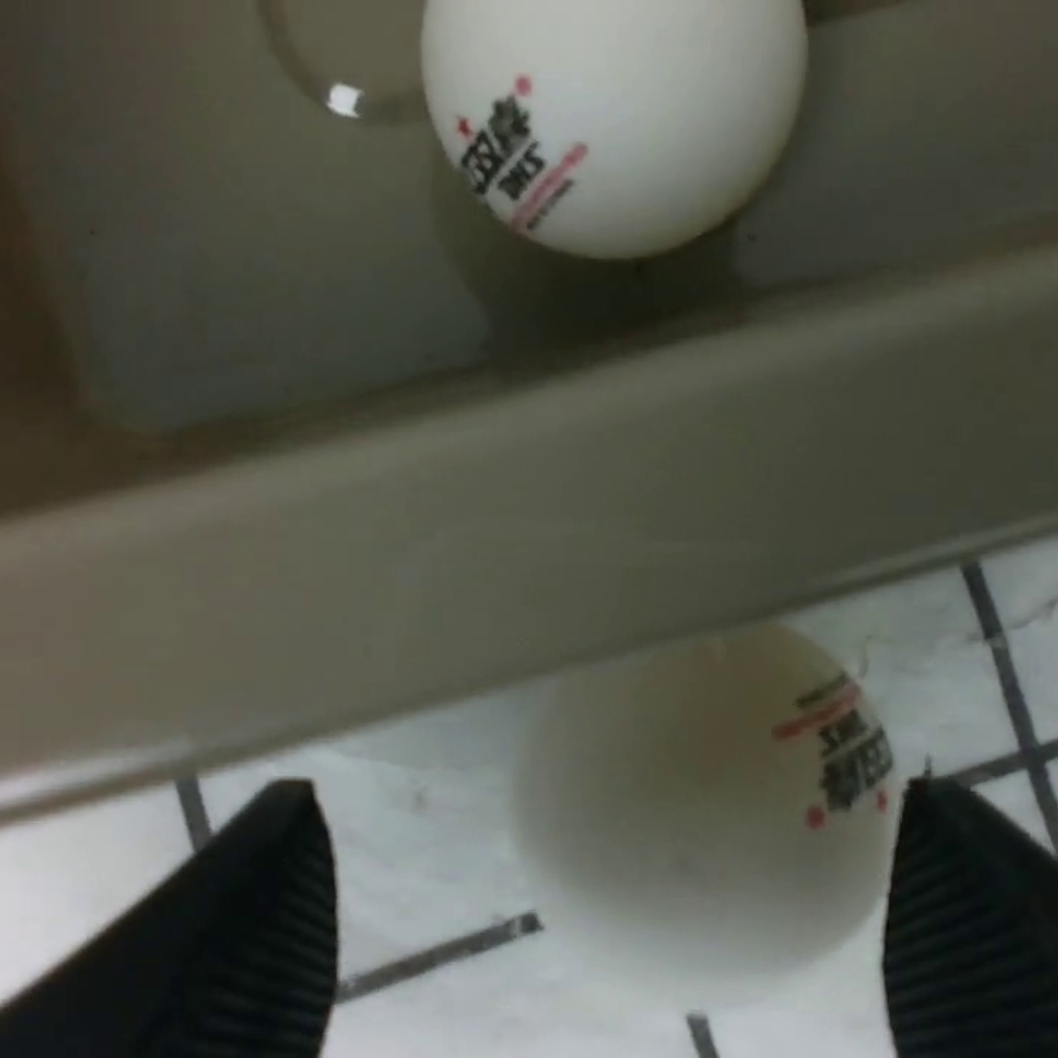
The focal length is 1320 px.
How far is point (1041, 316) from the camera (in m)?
0.062
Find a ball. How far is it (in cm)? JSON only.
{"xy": [613, 105], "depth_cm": 12.4}
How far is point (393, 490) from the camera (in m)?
0.063
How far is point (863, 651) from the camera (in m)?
0.152
